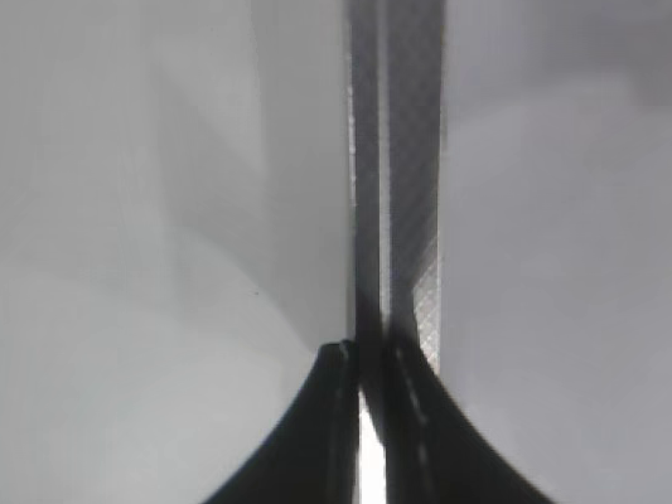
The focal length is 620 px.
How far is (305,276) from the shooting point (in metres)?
0.15

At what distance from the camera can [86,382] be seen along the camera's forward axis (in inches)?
6.45

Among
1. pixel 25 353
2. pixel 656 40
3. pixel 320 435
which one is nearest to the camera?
pixel 320 435

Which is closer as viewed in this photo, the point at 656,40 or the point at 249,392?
the point at 656,40

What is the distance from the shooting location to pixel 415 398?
0.09 metres

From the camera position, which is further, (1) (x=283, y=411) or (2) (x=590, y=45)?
(1) (x=283, y=411)

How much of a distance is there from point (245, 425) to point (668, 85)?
0.13 meters

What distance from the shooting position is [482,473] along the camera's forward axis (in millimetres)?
76

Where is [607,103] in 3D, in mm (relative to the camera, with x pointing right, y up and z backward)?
(61, 33, -136)

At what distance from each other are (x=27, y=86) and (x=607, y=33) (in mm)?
126

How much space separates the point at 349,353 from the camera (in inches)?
4.41

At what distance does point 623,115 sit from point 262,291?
9.4 centimetres

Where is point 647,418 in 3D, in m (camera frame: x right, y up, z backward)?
(0.083, -0.045, -0.166)

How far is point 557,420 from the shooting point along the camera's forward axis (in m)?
0.17

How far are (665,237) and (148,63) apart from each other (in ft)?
0.41

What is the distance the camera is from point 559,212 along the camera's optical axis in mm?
145

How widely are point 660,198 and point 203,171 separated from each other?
0.11m

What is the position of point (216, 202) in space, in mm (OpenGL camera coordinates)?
(-28, 12, -146)

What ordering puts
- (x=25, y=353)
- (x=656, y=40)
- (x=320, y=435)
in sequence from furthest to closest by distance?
(x=25, y=353), (x=656, y=40), (x=320, y=435)

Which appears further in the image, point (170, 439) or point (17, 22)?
point (170, 439)

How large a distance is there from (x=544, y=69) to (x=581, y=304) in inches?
2.32

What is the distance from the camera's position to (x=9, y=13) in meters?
0.13

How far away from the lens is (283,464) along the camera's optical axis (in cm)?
7.8
